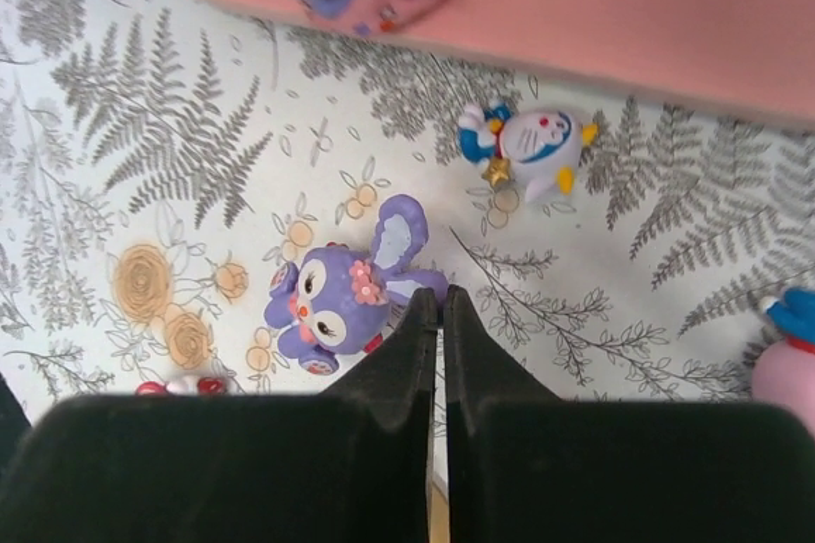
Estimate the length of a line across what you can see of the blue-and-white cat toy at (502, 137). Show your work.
True size ≈ 4.5 cm
Opposite edges: (459, 118), (576, 170)
Apparent size = sqrt((576 - 459)^2 + (170 - 118)^2) = 128 px
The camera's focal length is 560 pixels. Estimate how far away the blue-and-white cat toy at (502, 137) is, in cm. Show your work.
Depth = focal length * true size / apparent size = 560 * 4.5 / 128 = 19.7 cm
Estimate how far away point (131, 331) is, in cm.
28.0
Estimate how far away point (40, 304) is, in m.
0.305
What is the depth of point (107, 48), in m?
0.294
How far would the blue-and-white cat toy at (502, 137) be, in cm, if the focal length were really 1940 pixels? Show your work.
Depth = focal length * true size / apparent size = 1940 * 4.5 / 128 = 68.2 cm
